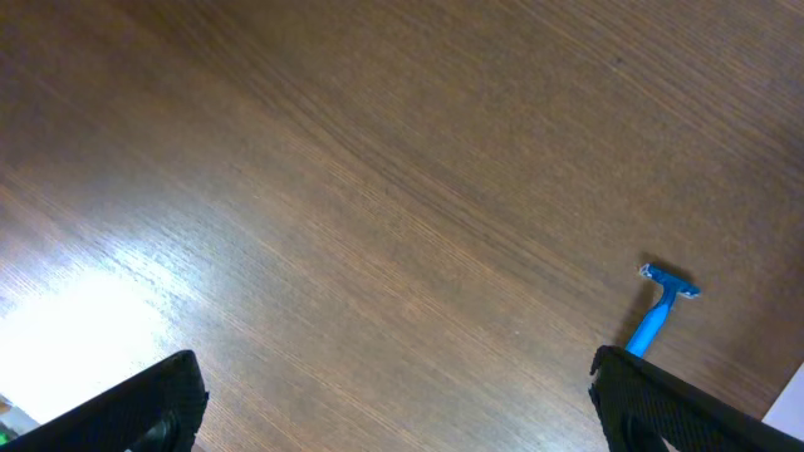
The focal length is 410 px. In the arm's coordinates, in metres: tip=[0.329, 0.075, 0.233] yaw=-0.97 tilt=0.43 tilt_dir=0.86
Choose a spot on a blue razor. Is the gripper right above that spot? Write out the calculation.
Blue razor: at (676, 286)
Spot straight below the gripper: (436, 256)
Offset right in the picture ≈ 0.183 m
Offset up in the picture ≈ -0.018 m
Picture right, in the arm's axes = (cos(yaw), sin(yaw)) = (cos(-0.97), sin(-0.97)) = (0.565, -0.825)
Picture up, in the arm's axes = (-sin(yaw), cos(yaw)) = (0.825, 0.565)
Move = offset right * picture right + offset up * picture up = 0.183 * (0.565, -0.825) + (-0.018) * (0.825, 0.565) = (0.089, -0.161) m
Target = tip + move = (0.329, 0.075) + (0.089, -0.161) = (0.418, -0.086) m
Length of the move = sqrt(0.089^2 + (-0.161)^2) = 0.184 m
Lined up (within 0.02 m)? 0.184 >= 0.02, so no
